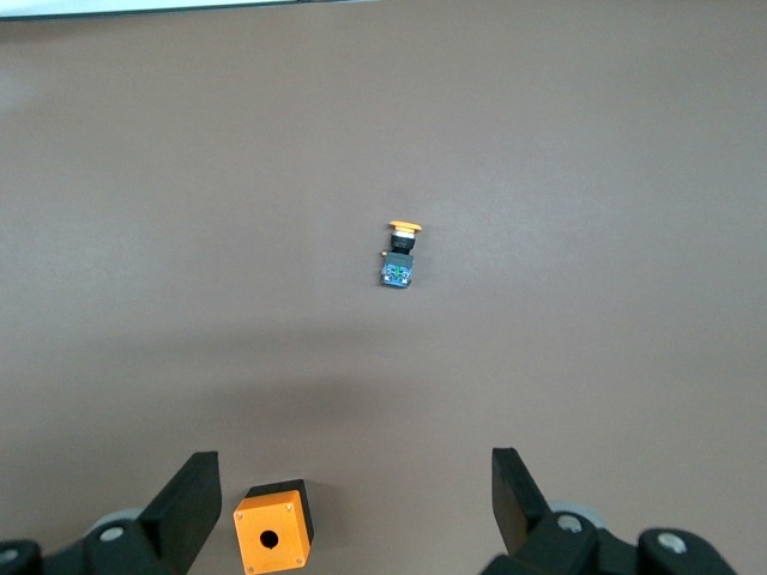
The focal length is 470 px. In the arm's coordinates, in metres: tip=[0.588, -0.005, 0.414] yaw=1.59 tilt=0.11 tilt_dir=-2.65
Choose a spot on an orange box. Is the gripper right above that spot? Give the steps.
Orange box: at (272, 520)
Where the gripper would land: (392, 330)
Offset right in the image ≈ -0.139 m
Offset up in the image ≈ -0.213 m
Image right, in the arm's axes = (cos(yaw), sin(yaw)) = (cos(1.59), sin(1.59)) = (-0.019, 1.000)
Image up, in the arm's axes = (-sin(yaw), cos(yaw)) = (-1.000, -0.019)
Move = offset right × image right + offset up × image up = -0.139 × (-0.019, 1.000) + (-0.213) × (-1.000, -0.019) = (0.216, -0.135) m
New position = tip + move = (0.588, -0.005) + (0.216, -0.135) = (0.804, -0.140) m
Length of the move = √(0.216² + (-0.135)²) = 0.255 m
Lined up (within 0.02 m)? 0.255 ≥ 0.02, so no
